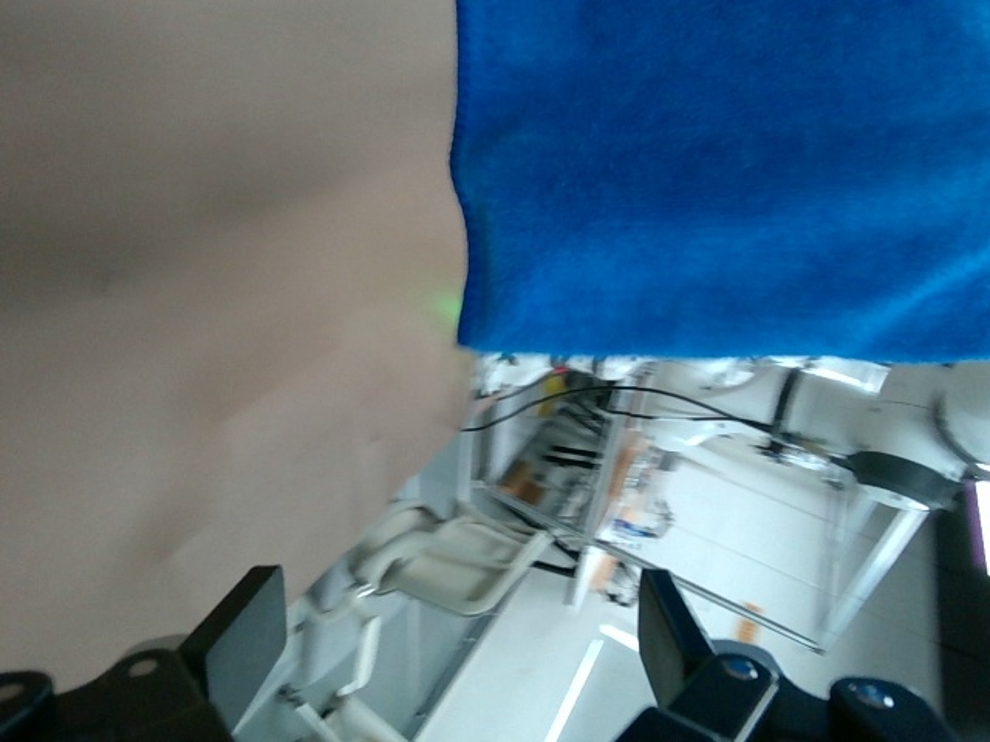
Q: in gripper-cam coordinates, is the towel located at (710, 170) an up move or a down move?
Options: down | up
A: up
Q: How far forward along the gripper's pointing direction does the towel located at (710, 170) sit relative to the gripper's fingertips?
Options: 0.031 metres | 0.016 metres
A: 0.031 metres
Q: What lateral offset do the fingertips have to make up to be aligned with the towel located at (710, 170)?
Options: left: 0.076 metres | right: 0.076 metres
A: right: 0.076 metres
